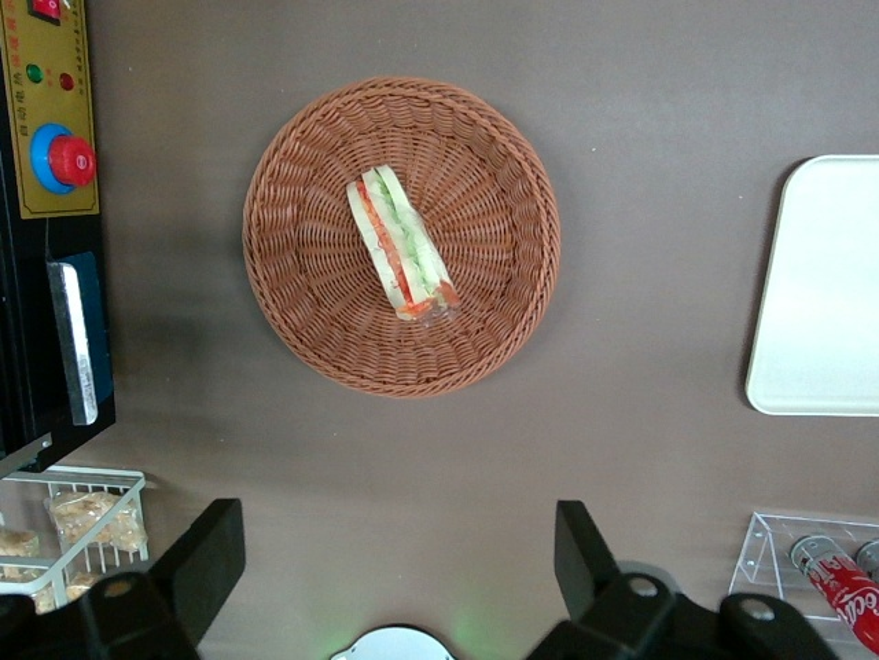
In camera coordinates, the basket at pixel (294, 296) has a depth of 21 inches.
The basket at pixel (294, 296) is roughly 11 inches across.
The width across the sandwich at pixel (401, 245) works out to 2 inches.
